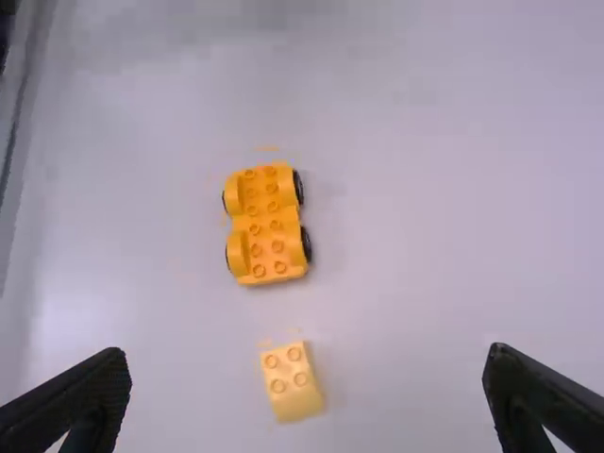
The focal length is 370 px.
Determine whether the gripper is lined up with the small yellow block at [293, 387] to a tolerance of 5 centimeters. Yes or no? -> no
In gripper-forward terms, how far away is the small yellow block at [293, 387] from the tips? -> 100 millimeters
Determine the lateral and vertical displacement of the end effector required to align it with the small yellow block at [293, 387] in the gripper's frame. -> left by 8 millimeters; down by 122 millimeters
